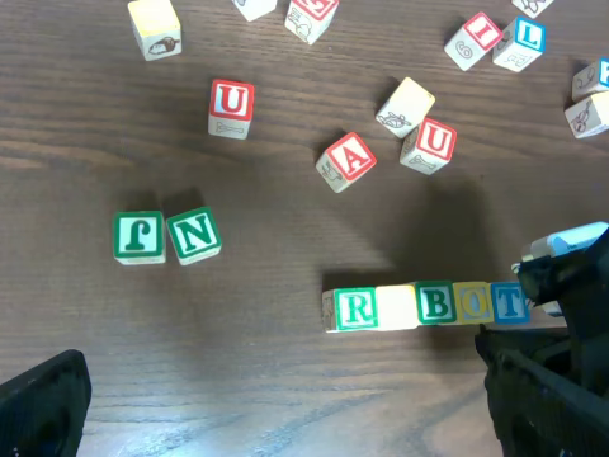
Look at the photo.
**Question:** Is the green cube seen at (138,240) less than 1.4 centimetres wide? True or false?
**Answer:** false

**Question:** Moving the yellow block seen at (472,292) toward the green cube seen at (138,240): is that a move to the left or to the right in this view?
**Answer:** left

